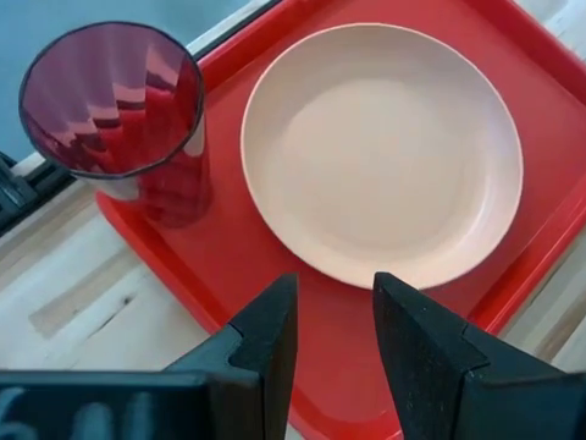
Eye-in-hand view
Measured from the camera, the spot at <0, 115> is 1.247 meters away.
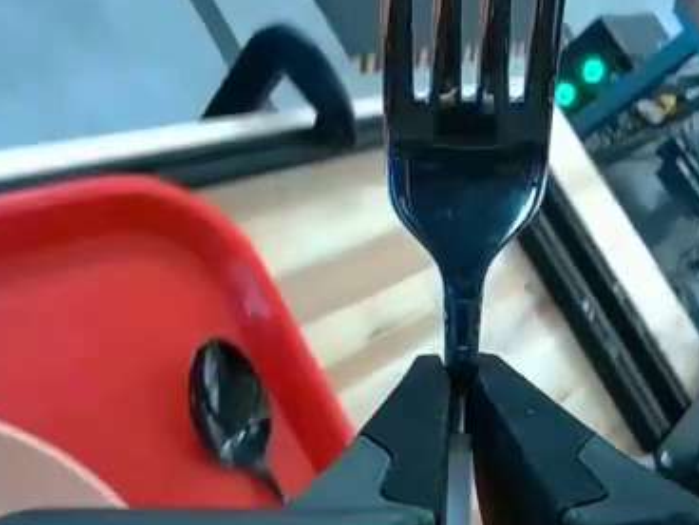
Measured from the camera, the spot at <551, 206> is 0.533 meters away.
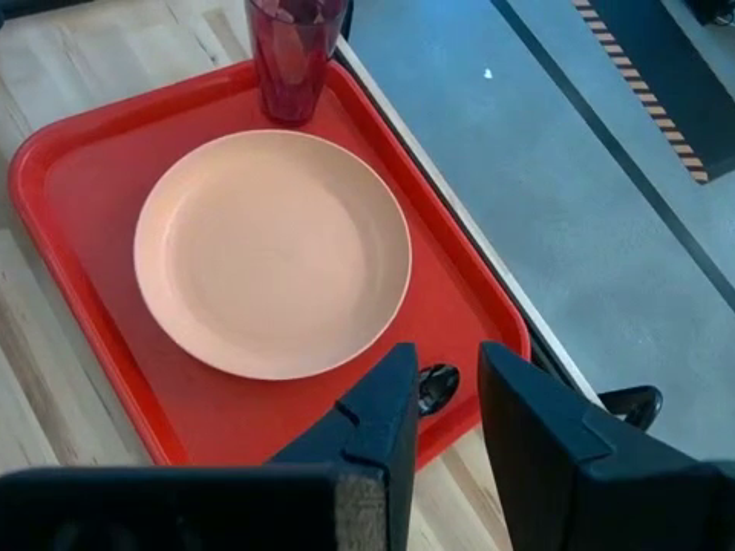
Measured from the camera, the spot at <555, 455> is 0.064 meters away.
